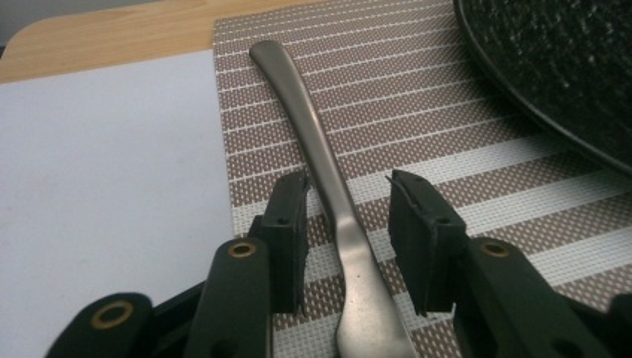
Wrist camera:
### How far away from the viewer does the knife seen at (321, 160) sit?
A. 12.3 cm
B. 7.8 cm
A

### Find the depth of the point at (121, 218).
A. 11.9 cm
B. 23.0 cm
A

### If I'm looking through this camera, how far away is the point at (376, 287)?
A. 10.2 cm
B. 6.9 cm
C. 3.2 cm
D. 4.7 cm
A

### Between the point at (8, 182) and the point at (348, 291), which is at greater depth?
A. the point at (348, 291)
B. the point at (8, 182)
B

